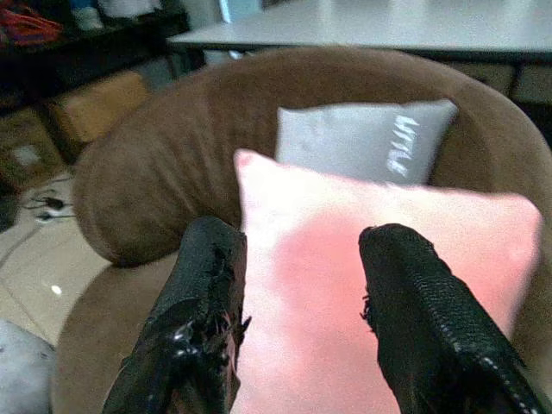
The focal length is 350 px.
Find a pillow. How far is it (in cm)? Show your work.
Pixel: (360, 141)
Opposite edges: (278, 141), (440, 141)
Span in the image = 440 - 278 = 162 px
True span ≈ 24.3 cm
Depth = focal length · true span / span in the image = 350 · 24.3 / 162 = 52.5 cm
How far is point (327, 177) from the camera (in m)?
0.34
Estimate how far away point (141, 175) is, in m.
0.71
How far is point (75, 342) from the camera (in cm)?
61.5
